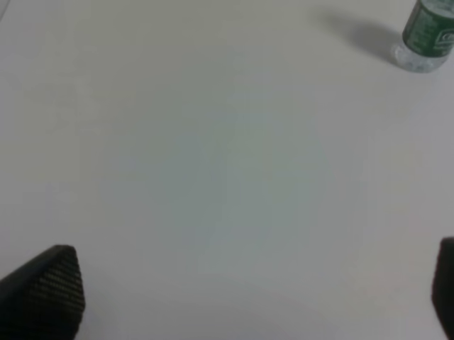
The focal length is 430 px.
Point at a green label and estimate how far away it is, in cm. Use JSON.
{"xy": [429, 31], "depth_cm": 43.4}
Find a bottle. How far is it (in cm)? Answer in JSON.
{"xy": [424, 47], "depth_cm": 45.0}
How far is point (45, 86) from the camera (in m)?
0.428
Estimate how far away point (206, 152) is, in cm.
38.6
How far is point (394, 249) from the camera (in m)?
0.335
